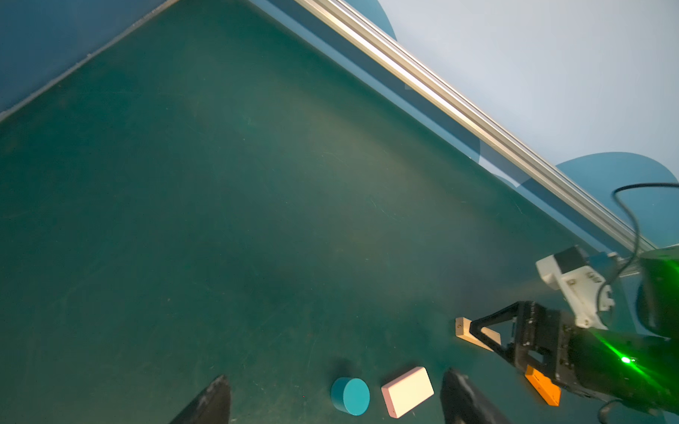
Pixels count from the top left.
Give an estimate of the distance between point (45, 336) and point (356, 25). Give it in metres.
0.490 metres
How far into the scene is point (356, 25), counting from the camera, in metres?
0.409 metres
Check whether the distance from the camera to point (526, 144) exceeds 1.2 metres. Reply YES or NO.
NO
